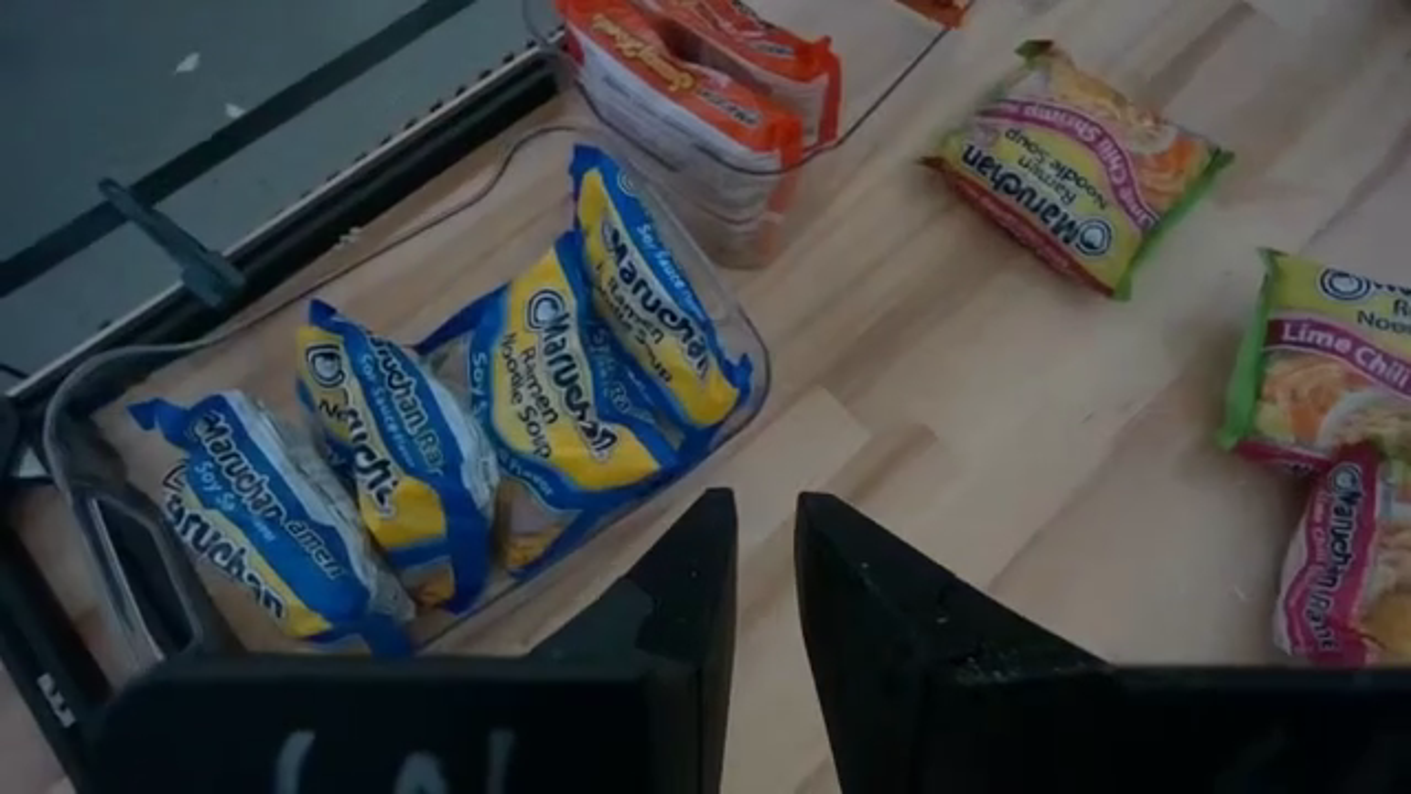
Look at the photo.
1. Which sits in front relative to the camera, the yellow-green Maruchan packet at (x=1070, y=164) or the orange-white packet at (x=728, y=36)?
The orange-white packet, I think.
